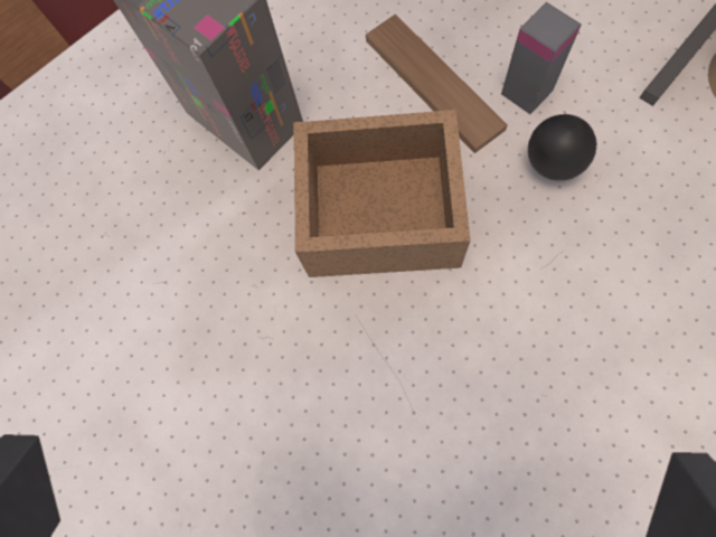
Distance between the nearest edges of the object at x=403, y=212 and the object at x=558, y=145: 4.5cm
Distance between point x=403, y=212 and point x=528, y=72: 11.3cm
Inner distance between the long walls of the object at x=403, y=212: 6.4cm
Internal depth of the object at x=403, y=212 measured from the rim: 4.0cm
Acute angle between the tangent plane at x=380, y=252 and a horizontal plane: 89 degrees
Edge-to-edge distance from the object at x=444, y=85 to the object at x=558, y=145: 2.0cm
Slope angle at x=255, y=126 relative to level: 90 degrees
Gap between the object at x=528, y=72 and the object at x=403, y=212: 5.5cm
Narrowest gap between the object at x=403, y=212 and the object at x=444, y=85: 1.1cm
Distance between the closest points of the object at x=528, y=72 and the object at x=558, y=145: 1.8cm
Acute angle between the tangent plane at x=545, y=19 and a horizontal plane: 0 degrees
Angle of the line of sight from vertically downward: 18 degrees
